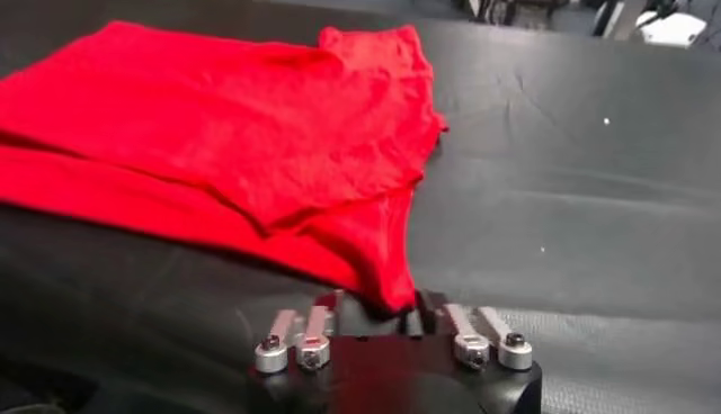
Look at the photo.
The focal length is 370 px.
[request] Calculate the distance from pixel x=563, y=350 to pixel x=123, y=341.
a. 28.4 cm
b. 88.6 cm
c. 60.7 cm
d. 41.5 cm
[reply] a
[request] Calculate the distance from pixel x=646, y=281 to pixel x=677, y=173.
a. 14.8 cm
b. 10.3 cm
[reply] a
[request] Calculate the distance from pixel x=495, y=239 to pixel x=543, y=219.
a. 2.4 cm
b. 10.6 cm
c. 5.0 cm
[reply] c
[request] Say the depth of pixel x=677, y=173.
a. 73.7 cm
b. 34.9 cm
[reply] b
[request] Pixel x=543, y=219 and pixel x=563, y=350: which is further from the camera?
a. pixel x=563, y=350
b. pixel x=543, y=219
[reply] b
